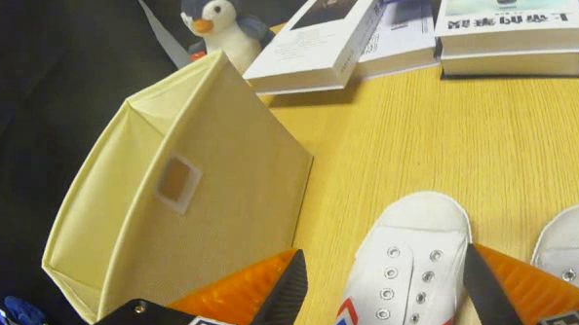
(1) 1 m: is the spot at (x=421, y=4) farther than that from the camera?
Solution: No
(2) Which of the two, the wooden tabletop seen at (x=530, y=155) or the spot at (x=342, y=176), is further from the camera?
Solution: The spot at (x=342, y=176)
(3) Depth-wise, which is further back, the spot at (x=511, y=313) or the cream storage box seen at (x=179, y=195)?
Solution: The cream storage box seen at (x=179, y=195)
